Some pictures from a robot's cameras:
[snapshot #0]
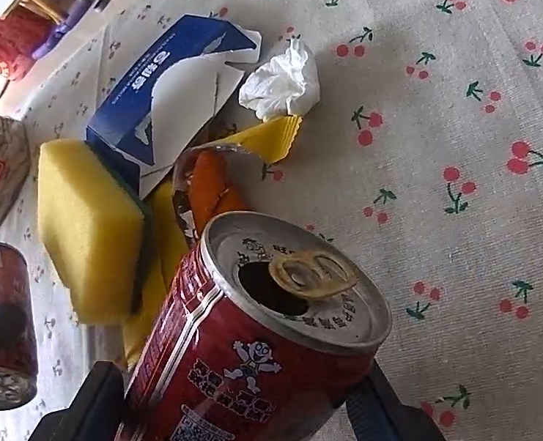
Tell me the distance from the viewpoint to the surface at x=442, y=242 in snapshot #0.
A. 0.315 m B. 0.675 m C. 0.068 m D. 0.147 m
D

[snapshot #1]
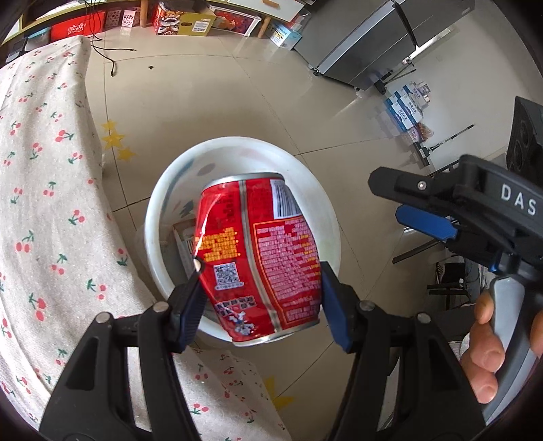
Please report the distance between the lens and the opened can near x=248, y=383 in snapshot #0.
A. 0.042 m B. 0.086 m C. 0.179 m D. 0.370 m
B

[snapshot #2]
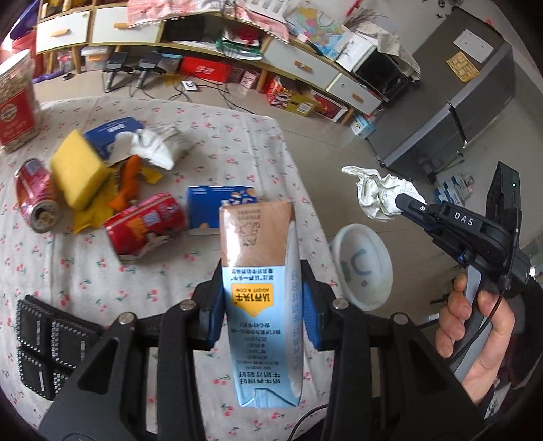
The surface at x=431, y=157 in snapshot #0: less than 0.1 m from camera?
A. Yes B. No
B

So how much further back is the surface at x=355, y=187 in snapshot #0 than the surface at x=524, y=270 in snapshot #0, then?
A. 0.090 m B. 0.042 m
B

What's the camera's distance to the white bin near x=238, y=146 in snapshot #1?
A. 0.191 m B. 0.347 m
A

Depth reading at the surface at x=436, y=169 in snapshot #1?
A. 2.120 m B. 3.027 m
A

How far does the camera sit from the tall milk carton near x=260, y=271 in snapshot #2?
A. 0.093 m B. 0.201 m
A

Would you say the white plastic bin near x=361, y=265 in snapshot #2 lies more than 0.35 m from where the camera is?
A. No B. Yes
B

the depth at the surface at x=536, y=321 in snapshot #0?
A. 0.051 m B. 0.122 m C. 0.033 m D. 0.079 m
B

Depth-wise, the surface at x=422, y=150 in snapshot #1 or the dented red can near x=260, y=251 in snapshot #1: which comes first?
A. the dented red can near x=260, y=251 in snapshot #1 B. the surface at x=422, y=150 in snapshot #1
A

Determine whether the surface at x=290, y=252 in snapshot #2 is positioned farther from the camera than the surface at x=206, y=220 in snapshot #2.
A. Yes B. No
B

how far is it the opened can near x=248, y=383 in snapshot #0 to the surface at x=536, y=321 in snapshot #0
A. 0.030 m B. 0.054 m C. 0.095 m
C

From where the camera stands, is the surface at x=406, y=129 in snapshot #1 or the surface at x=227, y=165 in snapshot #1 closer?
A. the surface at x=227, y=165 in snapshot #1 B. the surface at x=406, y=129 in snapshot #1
A

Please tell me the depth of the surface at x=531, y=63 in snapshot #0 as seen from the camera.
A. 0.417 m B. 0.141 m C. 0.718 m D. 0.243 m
B

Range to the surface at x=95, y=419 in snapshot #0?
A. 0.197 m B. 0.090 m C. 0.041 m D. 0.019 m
B

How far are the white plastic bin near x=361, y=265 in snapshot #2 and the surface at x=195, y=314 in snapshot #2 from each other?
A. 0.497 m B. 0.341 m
A

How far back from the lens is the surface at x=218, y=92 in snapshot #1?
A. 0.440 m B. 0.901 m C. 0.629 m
C

